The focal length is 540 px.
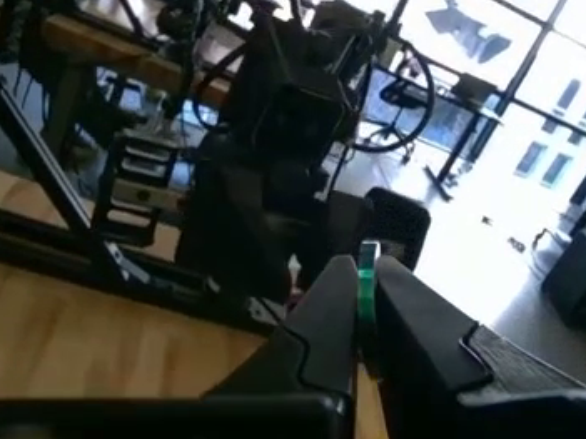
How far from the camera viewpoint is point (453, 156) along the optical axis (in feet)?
15.696

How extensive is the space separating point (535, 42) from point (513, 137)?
0.848m

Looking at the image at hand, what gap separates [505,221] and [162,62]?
11.847ft

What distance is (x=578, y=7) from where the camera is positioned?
438.2 centimetres

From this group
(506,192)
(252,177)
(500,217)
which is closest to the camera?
(252,177)

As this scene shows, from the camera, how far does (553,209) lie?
476.9 centimetres

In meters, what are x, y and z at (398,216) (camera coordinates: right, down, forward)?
(0.063, -0.002, 0.321)

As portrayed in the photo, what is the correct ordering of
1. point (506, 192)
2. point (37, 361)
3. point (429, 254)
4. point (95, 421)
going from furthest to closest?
point (506, 192), point (429, 254), point (37, 361), point (95, 421)

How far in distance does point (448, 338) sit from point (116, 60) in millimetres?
1584

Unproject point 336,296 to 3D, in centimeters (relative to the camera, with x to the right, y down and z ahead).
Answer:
(0.7, 1.2, 8.5)

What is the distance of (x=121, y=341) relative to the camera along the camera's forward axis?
0.598m

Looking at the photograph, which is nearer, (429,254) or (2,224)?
(2,224)

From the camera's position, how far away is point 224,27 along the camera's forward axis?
170.3 centimetres

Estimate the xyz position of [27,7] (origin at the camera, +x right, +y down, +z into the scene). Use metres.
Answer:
(-0.733, -0.588, 1.504)

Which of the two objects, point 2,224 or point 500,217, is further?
point 500,217

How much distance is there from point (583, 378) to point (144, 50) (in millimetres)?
2576

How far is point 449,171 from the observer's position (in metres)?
4.774

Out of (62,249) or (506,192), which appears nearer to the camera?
(62,249)

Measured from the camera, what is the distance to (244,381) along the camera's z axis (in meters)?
0.062

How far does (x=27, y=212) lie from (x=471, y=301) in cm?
266.6

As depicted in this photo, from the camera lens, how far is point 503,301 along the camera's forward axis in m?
3.139

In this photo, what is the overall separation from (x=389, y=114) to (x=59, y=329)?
4.414 meters

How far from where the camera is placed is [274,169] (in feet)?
1.018
